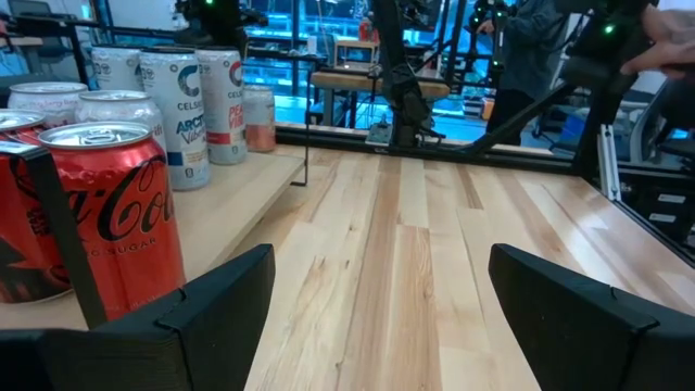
Find the depth of the point at (420, 127). -> 0.729 metres.
Find the depth of the point at (214, 369). -> 0.070 metres.
Find the depth of the point at (339, 78). -> 2.116 metres.
